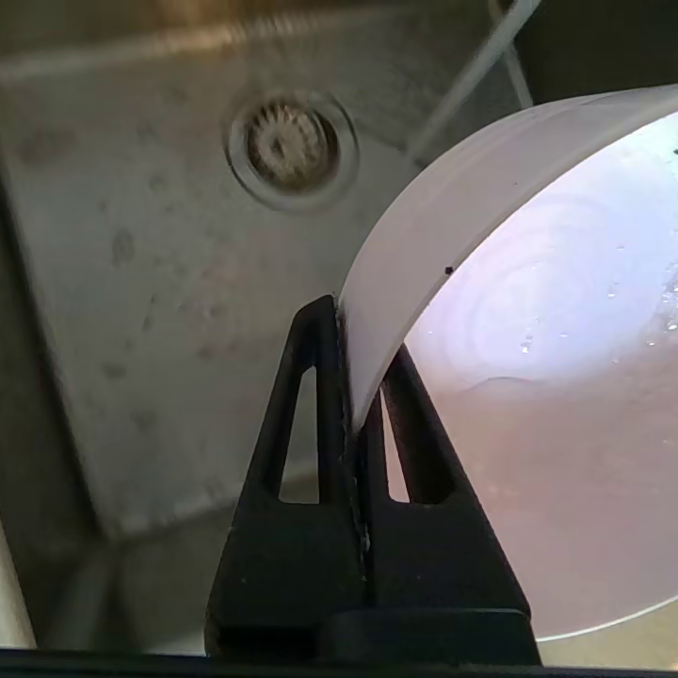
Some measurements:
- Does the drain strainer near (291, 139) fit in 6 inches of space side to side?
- Yes.
